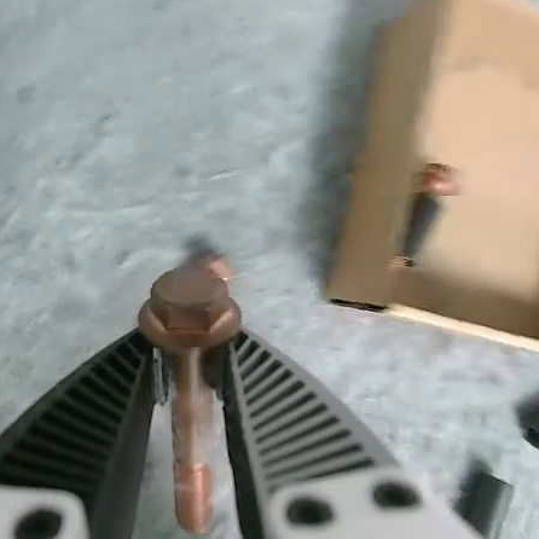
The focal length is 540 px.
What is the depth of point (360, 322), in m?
0.279
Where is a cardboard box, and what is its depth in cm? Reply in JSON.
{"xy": [485, 82], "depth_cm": 29.9}
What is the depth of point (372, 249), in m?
0.242
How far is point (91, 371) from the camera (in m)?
0.106
